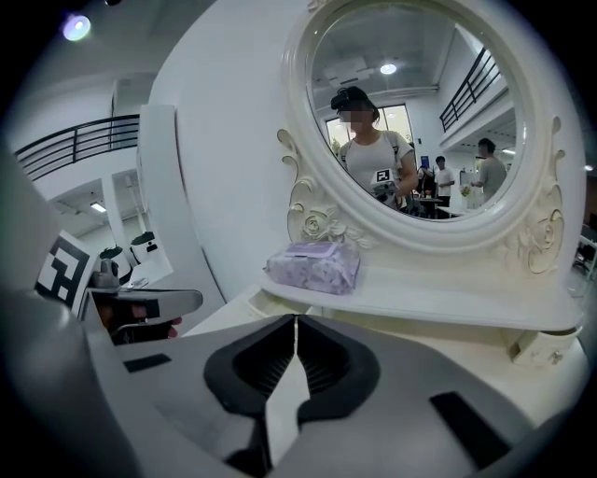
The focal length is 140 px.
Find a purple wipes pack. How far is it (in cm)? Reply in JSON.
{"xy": [312, 267], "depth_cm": 22.4}
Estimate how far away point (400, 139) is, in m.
0.184
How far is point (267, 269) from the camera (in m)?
0.284
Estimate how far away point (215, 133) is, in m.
0.423
